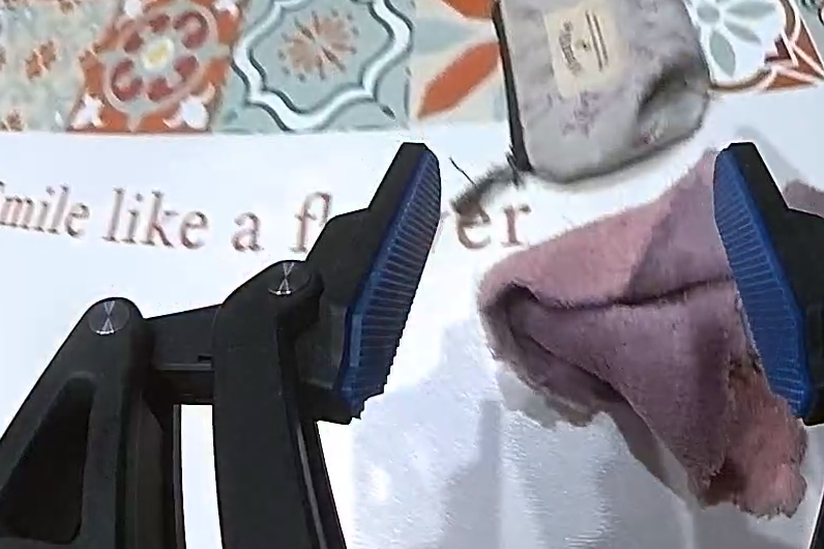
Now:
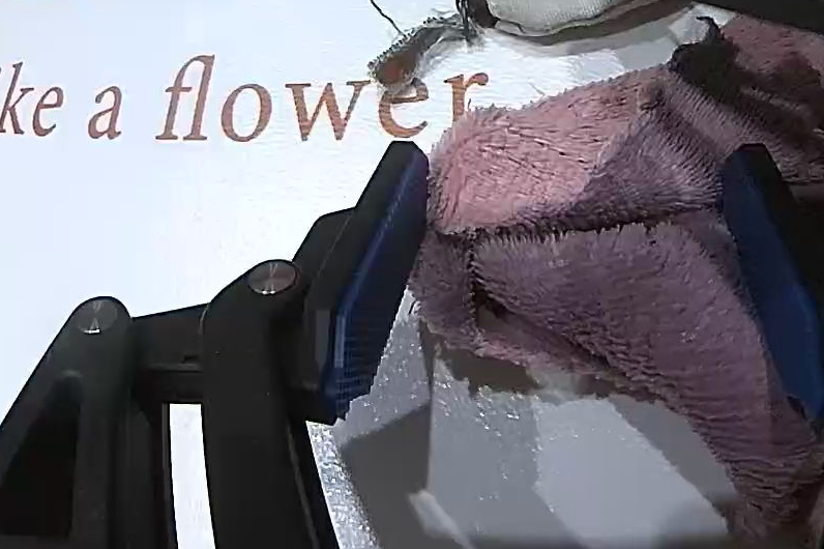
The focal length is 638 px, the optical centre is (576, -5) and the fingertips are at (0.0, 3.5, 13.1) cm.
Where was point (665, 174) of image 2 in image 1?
[679, 259]
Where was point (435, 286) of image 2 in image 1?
[491, 349]
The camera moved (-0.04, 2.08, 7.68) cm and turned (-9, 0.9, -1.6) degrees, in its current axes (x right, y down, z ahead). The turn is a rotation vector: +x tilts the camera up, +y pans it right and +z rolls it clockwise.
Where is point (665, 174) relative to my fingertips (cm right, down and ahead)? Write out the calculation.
In image 1: (679, 259)
Lens distortion: too large to triangulate
Depth ≈ 11.6 cm
Right of the camera ≈ 1.7 cm
Down from the camera ≈ 3.4 cm
Offset = (right, down, depth) − fingertips = (1.7, 3.4, 11.6) − (0.0, 3.5, 13.1) = (1.7, -0.1, -1.5) cm
Between the fingers? yes
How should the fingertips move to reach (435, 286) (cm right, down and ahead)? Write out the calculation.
In image 1: (491, 349)
Lens distortion: too large to triangulate
Depth ≈ 11.3 cm
Right of the camera ≈ -2.8 cm
Down from the camera ≈ 5.7 cm
Offset = (right, down, depth) − fingertips = (-2.8, 5.7, 11.3) − (0.0, 3.5, 13.1) = (-2.8, 2.2, -1.8) cm
Between the fingers? maybe
